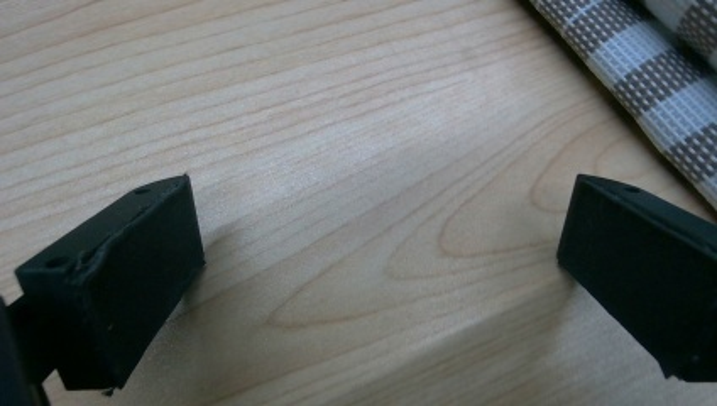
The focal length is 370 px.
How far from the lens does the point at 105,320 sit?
55mm

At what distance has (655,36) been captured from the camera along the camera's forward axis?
0.114m

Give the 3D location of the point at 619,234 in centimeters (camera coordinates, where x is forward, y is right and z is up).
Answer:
(7.1, 5.1, -0.6)

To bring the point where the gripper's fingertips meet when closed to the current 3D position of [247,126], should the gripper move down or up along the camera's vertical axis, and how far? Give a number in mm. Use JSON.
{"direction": "up", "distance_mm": 20}

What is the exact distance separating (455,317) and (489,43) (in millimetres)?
96

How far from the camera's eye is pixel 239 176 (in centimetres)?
10.9

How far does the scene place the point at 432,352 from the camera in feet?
0.308

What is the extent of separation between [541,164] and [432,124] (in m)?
0.036

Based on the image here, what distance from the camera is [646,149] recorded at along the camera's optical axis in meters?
0.117

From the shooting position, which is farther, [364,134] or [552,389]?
[364,134]

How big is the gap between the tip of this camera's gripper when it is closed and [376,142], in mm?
16

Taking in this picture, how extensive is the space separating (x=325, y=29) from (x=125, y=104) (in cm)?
7.0

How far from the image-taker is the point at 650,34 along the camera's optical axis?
0.115 metres

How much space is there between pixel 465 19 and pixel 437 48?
0.018 metres

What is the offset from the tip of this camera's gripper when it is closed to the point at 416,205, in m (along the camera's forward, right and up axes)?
(0.000, 0.012, -0.005)

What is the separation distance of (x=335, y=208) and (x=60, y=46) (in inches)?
4.32

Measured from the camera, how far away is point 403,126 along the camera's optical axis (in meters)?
0.117

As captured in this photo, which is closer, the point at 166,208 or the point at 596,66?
the point at 166,208

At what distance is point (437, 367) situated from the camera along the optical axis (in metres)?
0.093

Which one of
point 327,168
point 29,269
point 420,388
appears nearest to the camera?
point 29,269

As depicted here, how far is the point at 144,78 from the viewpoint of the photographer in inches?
4.71

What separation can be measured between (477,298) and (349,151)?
56 millimetres

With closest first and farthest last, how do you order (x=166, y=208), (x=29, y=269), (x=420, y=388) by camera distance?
1. (x=29, y=269)
2. (x=166, y=208)
3. (x=420, y=388)

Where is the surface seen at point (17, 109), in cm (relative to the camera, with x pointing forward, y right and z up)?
(11.4, -10.7, 2.9)

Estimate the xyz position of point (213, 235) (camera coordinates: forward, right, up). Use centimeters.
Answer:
(10.3, -4.1, -0.9)

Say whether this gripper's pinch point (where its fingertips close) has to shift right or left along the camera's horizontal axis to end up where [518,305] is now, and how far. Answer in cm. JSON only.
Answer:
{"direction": "right", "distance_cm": 3.8}

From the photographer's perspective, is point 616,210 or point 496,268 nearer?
point 616,210
